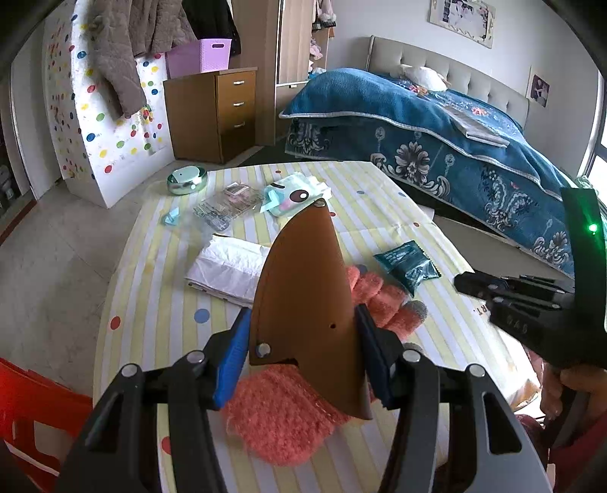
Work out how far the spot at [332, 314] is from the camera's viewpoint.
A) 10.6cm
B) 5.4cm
A
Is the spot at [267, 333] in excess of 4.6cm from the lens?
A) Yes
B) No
A
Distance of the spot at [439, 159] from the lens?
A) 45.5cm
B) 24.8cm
A
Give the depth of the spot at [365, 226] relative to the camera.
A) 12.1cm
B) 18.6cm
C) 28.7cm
C
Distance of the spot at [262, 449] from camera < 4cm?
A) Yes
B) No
B
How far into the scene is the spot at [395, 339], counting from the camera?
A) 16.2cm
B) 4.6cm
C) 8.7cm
C
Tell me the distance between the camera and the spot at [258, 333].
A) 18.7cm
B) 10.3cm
B
